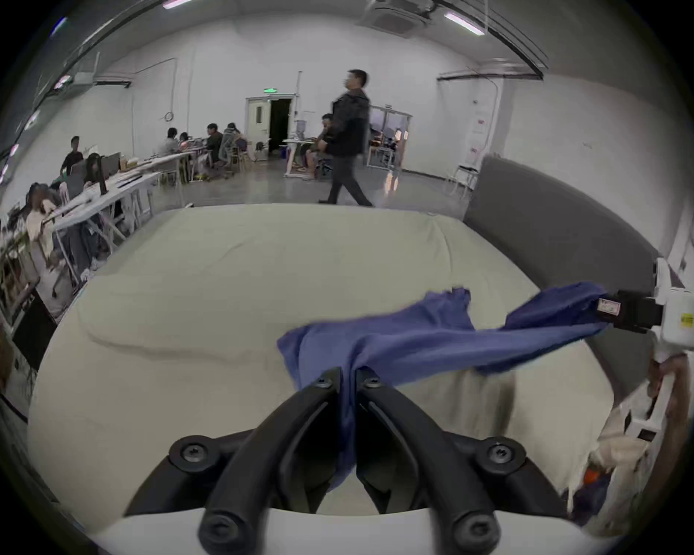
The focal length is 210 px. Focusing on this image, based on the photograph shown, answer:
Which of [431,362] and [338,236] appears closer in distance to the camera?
[431,362]

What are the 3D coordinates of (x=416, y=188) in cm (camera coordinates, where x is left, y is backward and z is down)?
(-169.4, -466.1, -216.7)

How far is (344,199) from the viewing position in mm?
2950

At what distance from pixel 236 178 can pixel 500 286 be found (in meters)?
4.628

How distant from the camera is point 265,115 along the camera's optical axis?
4724 mm

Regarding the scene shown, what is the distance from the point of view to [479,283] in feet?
2.266

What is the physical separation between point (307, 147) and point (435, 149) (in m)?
5.212

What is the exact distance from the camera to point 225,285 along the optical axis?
1.705 feet

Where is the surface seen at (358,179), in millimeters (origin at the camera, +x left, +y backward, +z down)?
(-272, -4461, -2250)

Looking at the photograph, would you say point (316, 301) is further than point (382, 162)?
No

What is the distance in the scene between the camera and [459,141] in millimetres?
6076

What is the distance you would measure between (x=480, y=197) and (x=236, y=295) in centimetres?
140.0

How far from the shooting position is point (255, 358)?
0.373 m

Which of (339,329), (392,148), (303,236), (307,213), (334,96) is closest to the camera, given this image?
(339,329)

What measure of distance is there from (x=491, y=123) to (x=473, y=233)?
289.69 inches

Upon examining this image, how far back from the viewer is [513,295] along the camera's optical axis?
2.147 feet

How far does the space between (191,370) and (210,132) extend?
14.813 feet

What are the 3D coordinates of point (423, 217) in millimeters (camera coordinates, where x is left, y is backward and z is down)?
(-467, -1198, -369)

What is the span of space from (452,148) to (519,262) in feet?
25.578

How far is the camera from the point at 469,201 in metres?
1.202

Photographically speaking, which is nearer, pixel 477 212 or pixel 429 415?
pixel 429 415

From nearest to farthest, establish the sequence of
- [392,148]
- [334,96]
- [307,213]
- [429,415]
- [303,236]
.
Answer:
[429,415]
[303,236]
[307,213]
[334,96]
[392,148]

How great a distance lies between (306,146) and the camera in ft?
11.624
